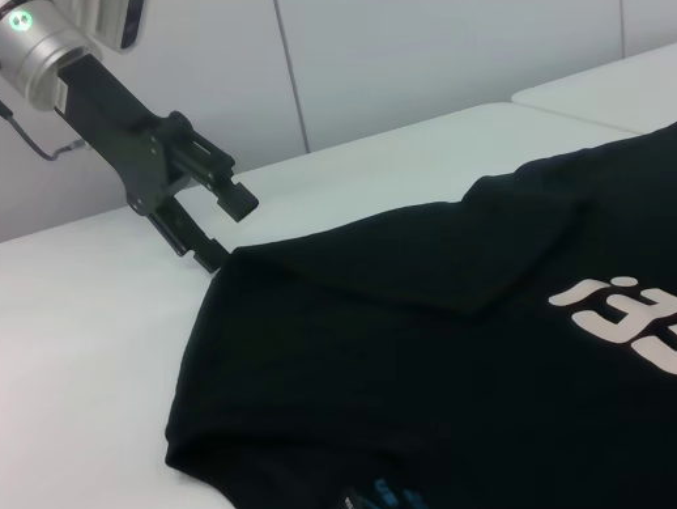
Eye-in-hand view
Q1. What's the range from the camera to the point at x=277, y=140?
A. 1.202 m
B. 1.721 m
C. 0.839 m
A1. C

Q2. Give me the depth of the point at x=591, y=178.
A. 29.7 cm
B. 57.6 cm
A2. B

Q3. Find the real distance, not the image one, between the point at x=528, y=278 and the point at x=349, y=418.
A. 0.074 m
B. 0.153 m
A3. B

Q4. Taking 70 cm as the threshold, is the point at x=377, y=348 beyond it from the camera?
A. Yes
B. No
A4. B

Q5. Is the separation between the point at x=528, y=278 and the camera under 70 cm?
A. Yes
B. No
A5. A

